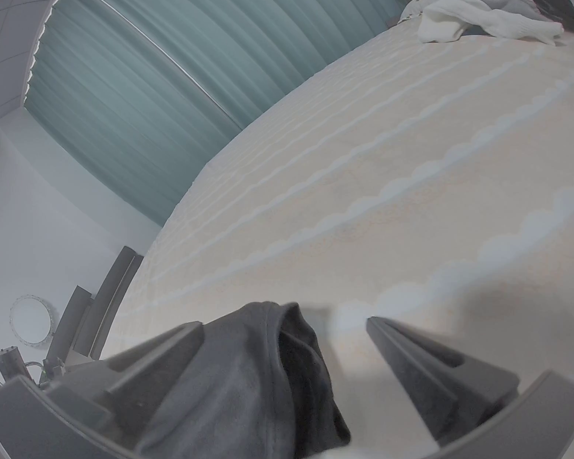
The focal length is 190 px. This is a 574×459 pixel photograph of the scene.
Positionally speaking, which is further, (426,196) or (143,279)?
(143,279)

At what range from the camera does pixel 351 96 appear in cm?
29.1

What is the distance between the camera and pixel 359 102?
0.837ft

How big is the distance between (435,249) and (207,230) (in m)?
0.329

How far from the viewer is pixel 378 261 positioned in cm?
10.6

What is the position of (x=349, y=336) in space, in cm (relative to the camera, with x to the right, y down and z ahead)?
(3.4, 5.7, 9.1)

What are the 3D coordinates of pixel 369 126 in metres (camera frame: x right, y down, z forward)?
(0.097, -0.118, 0.196)

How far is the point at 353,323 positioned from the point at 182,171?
1.950m

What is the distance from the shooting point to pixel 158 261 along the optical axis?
0.469 metres

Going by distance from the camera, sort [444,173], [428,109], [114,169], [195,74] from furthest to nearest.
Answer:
[114,169] > [195,74] > [428,109] > [444,173]

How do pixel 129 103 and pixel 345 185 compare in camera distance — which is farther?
pixel 129 103

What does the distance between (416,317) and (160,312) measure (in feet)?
1.124

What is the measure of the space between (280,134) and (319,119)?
122 mm

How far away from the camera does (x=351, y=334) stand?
0.299 feet

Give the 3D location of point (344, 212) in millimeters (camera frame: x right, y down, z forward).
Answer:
(45, -13, 147)

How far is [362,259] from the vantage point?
4.48 inches

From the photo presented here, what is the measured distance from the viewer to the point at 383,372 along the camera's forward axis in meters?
0.070

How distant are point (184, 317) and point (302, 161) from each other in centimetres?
25.3

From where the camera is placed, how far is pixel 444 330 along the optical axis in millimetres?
64

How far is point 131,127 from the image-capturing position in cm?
126.7

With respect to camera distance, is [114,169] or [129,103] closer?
[129,103]

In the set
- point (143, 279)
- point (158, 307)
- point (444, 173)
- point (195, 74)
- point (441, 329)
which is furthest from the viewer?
point (195, 74)

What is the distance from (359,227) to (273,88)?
4.752 ft
